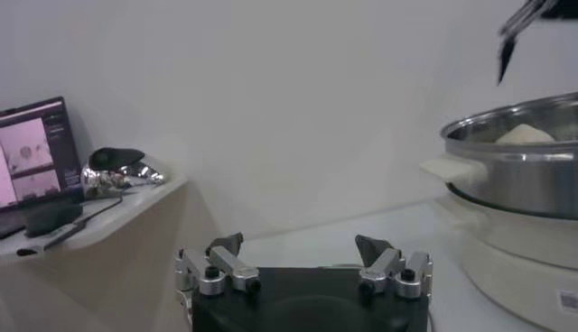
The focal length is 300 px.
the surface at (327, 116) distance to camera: 688 millimeters
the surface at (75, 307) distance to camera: 901 millimeters
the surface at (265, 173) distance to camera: 733 millimeters
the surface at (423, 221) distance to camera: 623 millimeters
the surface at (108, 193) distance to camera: 690 millimeters
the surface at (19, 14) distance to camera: 709 millimeters
